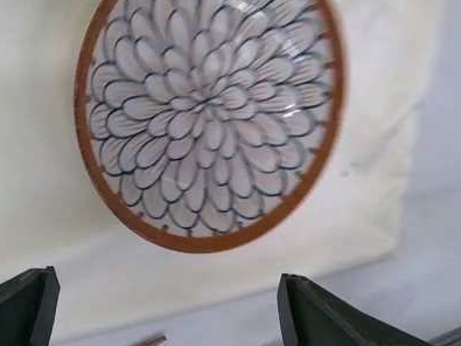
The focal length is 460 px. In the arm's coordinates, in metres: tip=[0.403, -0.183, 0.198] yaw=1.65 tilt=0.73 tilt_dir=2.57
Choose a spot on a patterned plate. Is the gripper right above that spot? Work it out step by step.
Patterned plate: at (210, 83)
Spot straight below the gripper: (46, 181)
Gap right in the picture ~ 0.115 m
Gap up in the picture ~ 0.060 m
Picture right, in the arm's axes = (cos(yaw), sin(yaw)) = (cos(1.65), sin(1.65)) = (-0.079, 0.997)
Picture up, in the arm's axes = (-sin(yaw), cos(yaw)) = (-0.997, -0.079)
Move = gap right * picture right + gap up * picture up = 0.115 * (-0.079, 0.997) + 0.060 * (-0.997, -0.079) = (-0.069, 0.110) m
New position = tip + move = (0.403, -0.183) + (-0.069, 0.110) = (0.334, -0.073) m
Length of the move = sqrt((-0.069)**2 + 0.110**2) = 0.130 m
Lined up (within 0.02 m)? 0.130 >= 0.02, so no
